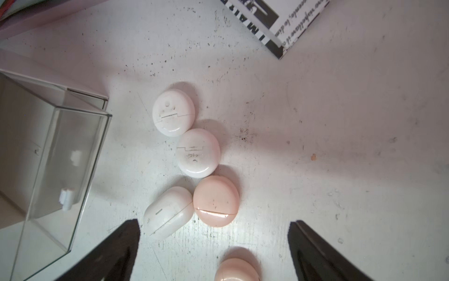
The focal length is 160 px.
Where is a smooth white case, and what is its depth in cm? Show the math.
Pixel: (169, 213)
Edges: (145, 231), (191, 195)
Size in pixels = sqrt((191 - 145)^2 + (231 - 195)^2) = 58 px
Actual size ≈ 6.5 cm
Distance from the camera = focal length * actual size / size in pixels = 160 * 6.5 / 58 = 17.9 cm
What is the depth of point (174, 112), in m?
0.167
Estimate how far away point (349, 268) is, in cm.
6.0
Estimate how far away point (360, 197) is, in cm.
14.5
